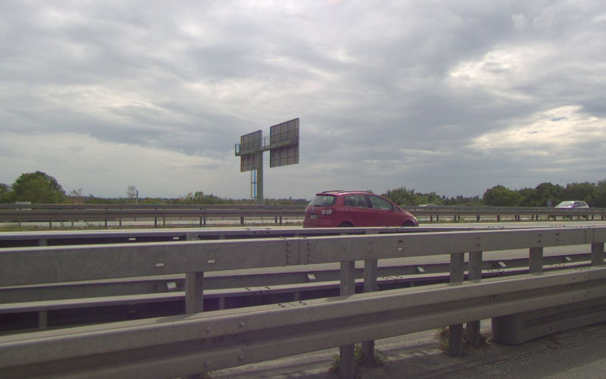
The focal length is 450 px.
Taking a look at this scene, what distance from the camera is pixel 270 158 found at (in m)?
48.3

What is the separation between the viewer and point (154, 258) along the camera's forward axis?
105 inches

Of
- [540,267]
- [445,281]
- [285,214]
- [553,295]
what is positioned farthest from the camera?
[285,214]

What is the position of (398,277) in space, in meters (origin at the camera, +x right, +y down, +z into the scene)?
(0.93, 0.82, 4.46)

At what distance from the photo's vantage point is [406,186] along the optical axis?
7197 centimetres

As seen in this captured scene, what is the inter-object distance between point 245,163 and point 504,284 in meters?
50.3

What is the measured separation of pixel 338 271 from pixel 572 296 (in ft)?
9.49

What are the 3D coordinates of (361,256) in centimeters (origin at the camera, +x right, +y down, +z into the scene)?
(46, 50, 359)

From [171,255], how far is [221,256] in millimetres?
332

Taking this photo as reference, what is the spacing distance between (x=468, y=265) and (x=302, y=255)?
2.19m

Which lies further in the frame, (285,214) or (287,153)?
(287,153)

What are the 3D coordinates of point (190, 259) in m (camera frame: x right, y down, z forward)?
(-0.70, 0.42, 2.79)

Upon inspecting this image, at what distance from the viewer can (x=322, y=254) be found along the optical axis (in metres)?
3.37

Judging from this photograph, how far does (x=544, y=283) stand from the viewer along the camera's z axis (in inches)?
185

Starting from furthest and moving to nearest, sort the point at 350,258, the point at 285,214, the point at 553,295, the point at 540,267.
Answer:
the point at 285,214
the point at 540,267
the point at 553,295
the point at 350,258

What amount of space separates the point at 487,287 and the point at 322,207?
9679 millimetres

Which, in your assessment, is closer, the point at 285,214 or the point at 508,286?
the point at 508,286

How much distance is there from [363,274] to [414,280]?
2.82 ft

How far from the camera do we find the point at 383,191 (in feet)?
232

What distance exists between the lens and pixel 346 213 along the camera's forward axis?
1415cm

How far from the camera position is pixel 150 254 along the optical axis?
8.71 ft

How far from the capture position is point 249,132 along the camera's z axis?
5310 centimetres

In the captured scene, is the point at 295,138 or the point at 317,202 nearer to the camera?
the point at 317,202
